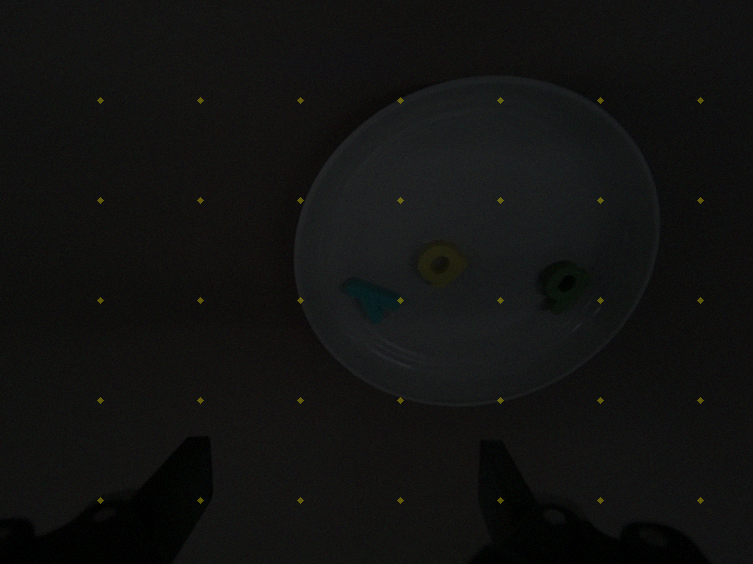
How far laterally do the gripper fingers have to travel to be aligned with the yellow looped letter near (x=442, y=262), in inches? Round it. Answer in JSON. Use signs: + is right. {"right_in": 2}
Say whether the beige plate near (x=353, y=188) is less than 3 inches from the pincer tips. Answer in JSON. {"result": false}
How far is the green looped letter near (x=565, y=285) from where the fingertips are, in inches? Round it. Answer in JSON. {"result_in": 7}
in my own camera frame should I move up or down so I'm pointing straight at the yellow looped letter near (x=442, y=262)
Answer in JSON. {"result": "up"}
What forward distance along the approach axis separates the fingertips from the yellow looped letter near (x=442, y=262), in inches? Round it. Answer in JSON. {"result_in": 5}
